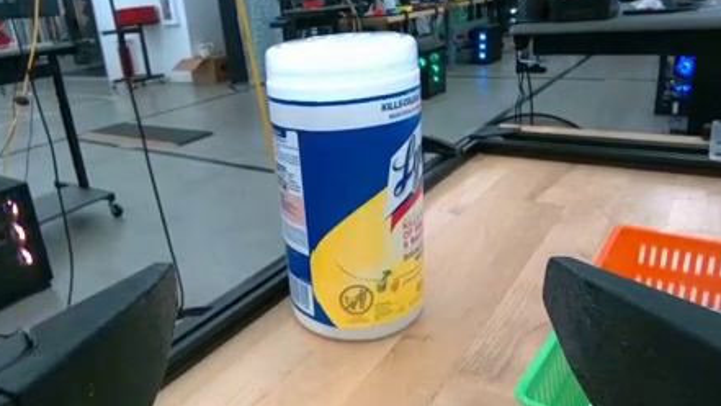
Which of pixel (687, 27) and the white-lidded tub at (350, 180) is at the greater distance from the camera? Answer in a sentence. Of pixel (687, 27) and the white-lidded tub at (350, 180), the more remote from the camera is pixel (687, 27).
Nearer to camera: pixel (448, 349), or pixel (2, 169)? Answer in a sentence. For pixel (448, 349) versus pixel (2, 169), closer to the camera is pixel (448, 349).
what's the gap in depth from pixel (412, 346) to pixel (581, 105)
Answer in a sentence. From the camera, pixel (581, 105) is more distant than pixel (412, 346) by 301.5 centimetres.
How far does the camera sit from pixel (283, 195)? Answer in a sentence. The scene depth at pixel (283, 195) is 35.9 centimetres.
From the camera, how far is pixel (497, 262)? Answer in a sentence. Seen from the camera, pixel (497, 262) lies at a depth of 49.6 centimetres.
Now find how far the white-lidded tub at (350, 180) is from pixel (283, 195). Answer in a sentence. The distance of pixel (283, 195) from the white-lidded tub at (350, 180) is about 5.6 centimetres.
